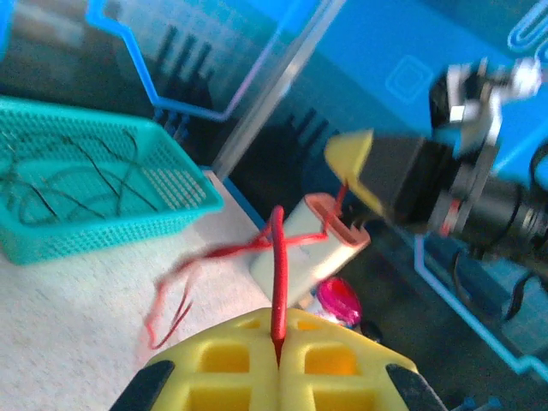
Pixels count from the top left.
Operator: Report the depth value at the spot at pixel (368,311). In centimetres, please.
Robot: 75.7 centimetres
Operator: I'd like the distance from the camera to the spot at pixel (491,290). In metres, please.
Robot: 0.623 metres
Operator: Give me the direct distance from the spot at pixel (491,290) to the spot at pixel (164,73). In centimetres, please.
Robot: 75.1 centimetres
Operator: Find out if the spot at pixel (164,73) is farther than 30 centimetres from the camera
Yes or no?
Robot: yes
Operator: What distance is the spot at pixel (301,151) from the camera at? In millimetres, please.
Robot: 835 millimetres
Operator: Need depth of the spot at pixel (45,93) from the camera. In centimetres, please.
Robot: 53.2 centimetres
